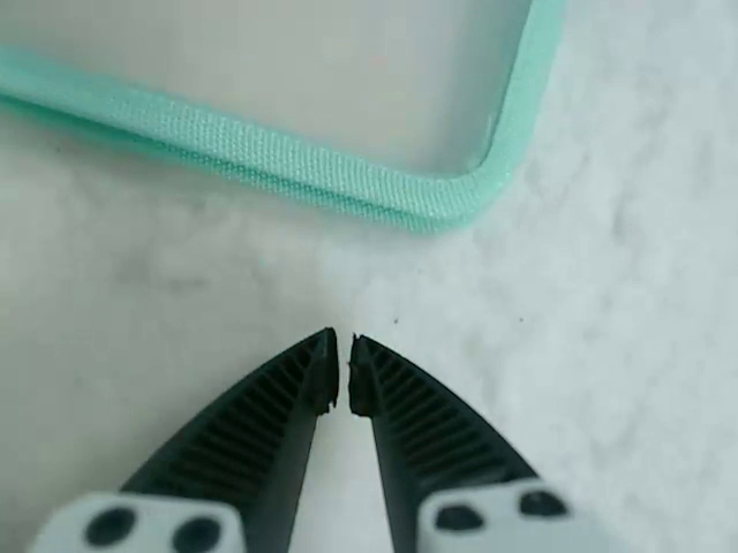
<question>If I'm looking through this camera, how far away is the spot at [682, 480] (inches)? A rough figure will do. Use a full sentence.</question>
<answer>In camera coordinates, the spot at [682, 480] has a depth of 6 inches.</answer>
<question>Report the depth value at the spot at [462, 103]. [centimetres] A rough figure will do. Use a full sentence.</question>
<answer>The depth of the spot at [462, 103] is 15 centimetres.</answer>
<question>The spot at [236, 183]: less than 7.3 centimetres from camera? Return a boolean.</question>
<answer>false</answer>
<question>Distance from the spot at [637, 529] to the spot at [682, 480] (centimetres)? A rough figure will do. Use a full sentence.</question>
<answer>The estimated distance from the spot at [637, 529] to the spot at [682, 480] is 2 centimetres.</answer>
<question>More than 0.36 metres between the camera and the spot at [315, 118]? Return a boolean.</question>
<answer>false</answer>
